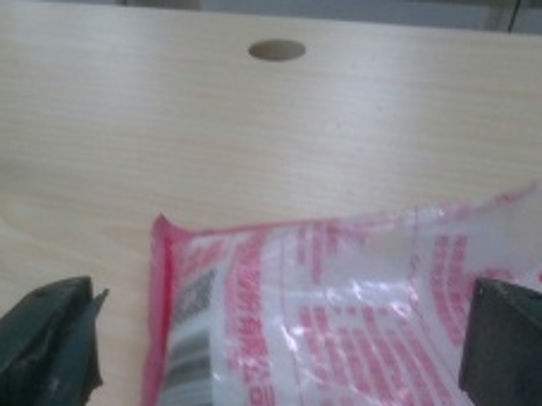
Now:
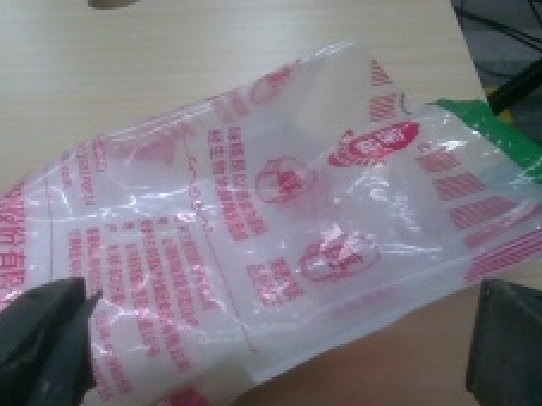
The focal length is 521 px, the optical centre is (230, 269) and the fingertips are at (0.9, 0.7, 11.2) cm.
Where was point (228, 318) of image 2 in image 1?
out of view
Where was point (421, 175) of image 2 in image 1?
out of view
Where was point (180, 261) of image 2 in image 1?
[412, 360]
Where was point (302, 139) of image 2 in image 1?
[516, 254]
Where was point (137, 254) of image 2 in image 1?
[366, 342]
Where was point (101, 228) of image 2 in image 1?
[327, 308]
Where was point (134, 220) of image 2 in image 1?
[356, 306]
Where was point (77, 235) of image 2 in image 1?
[306, 311]
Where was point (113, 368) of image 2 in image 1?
out of view
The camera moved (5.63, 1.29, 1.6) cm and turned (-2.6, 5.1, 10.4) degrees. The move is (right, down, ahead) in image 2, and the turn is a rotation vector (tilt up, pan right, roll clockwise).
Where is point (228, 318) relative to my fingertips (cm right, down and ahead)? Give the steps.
Same point in image 1: out of view, so can't triangulate
Depth ≈ 12.3 cm
Right of the camera = (x - centre x) × depth / focal length = (228 - 230) × 12.3 / 521 = 0.0 cm
Down from the camera = (y - centre y) × depth / focal length = (318 - 269) × 12.3 / 521 = 1.2 cm
Offset = (right, down, depth) - fingertips = (0.0, 1.2, 12.3) - (0.9, 0.7, 11.2) = (-0.9, 0.5, 1.1) cm
Between the fingers? maybe
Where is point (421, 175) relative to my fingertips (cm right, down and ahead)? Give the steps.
Same point in image 1: out of view, so can't triangulate
Depth ≈ 14.0 cm
Right of the camera = (x - centre x) × depth / focal length = (421 - 230) × 14.0 / 521 = 5.1 cm
Down from the camera = (y - centre y) × depth / focal length = (175 - 269) × 14.0 / 521 = -2.5 cm
Offset = (right, down, depth) - fingertips = (5.1, -2.5, 14.0) - (0.9, 0.7, 11.2) = (4.2, -3.2, 2.8) cm
Between the fingers? no
